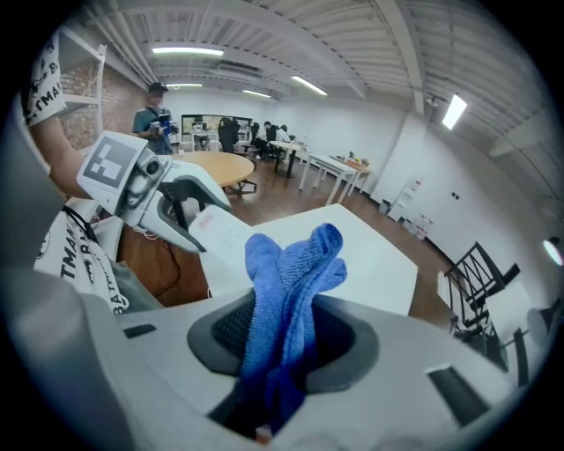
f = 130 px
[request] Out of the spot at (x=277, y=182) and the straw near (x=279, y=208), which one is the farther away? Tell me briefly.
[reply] I don't see any straw in this image.
[request] How far away from the viewer does the spot at (x=360, y=189) sit, in metres? Tell me briefly.
[reply] Close to 3.49 m.
